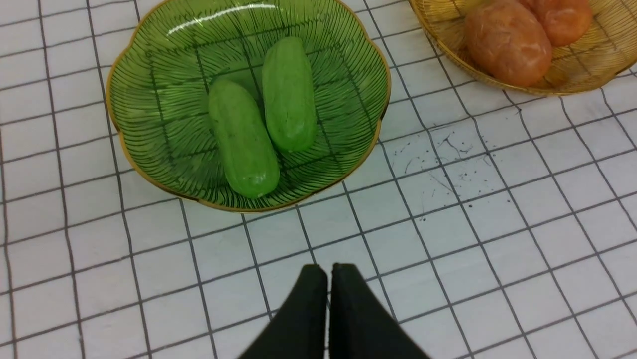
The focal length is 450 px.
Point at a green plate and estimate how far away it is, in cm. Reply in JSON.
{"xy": [202, 40], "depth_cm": 45.6}
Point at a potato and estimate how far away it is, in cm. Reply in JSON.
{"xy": [509, 49], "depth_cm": 41.6}
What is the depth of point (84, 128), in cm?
41.9
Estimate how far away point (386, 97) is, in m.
0.40
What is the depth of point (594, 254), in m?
0.39
